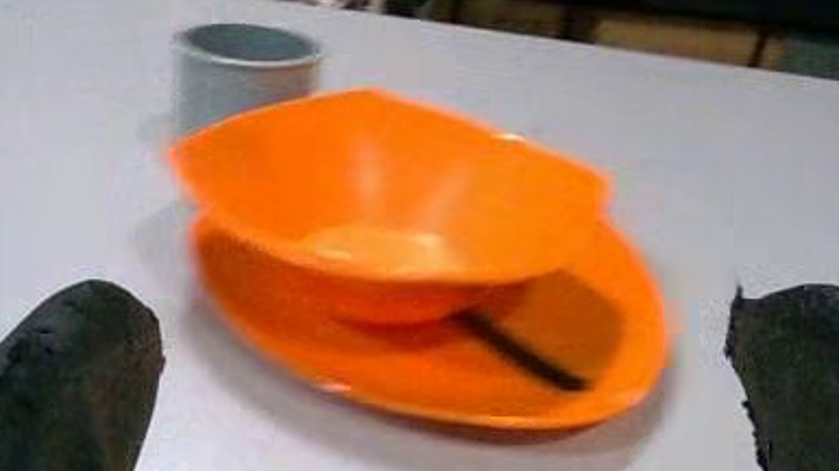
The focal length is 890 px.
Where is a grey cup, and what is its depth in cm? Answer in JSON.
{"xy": [247, 73], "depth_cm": 43.9}
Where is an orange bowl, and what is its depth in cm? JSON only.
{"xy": [388, 201], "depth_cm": 43.1}
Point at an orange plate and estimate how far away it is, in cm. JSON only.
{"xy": [604, 343], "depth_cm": 38.0}
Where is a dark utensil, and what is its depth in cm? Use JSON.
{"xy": [515, 352], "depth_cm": 36.8}
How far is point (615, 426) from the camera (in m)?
0.343
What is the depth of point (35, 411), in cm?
7.1
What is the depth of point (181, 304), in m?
0.377
